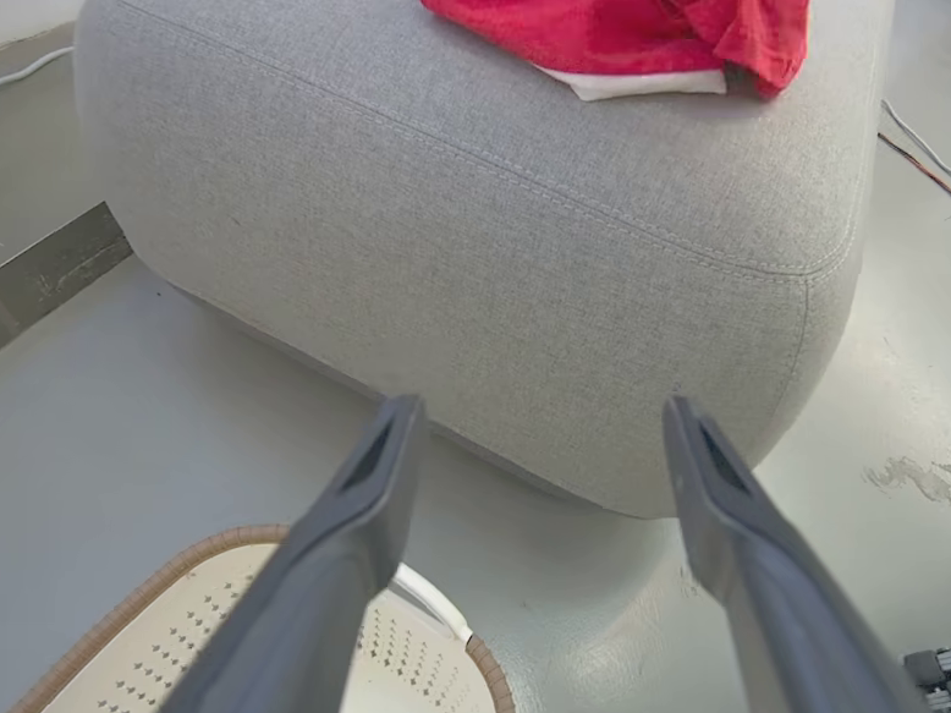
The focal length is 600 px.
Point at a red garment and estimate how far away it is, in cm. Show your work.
Location: (592, 17)
Opposite edges: (471, 29), (806, 29)
Size in pixels = 806 − 471 = 335 px
Real size ≈ 19.1 cm
Distance = focal length × real size ÷ size in pixels = 600 × 19.1 ÷ 335 = 34.2 cm
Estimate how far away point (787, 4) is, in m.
0.33
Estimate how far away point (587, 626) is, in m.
0.51
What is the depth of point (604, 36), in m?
0.32
